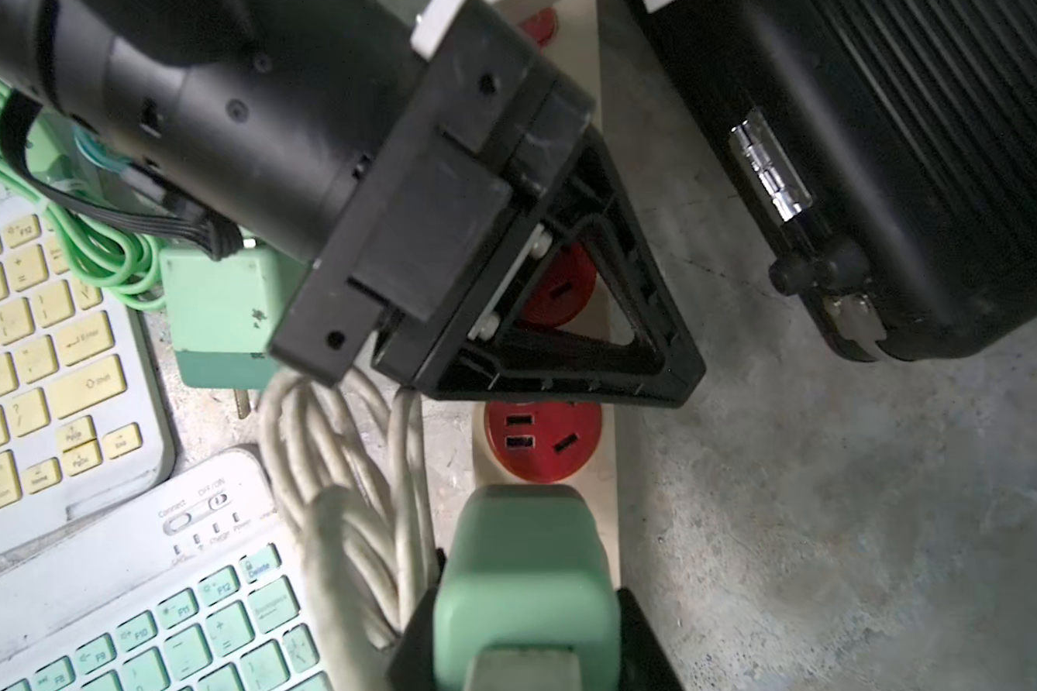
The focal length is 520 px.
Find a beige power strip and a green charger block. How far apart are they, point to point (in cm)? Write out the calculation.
Beige power strip: at (598, 482), depth ≈ 16.6 cm
Green charger block: at (526, 592), depth ≈ 7.0 cm
Offset across the image ≈ 2.8 cm
Depth offset = 16.6 − 7.0 = 9.6 cm
Distance = √(offset across the image² + depth offset²) = √(2.8² + 9.6²) = 10.0 cm
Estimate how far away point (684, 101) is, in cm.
20.7
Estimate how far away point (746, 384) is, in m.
0.195
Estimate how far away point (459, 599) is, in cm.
7.0
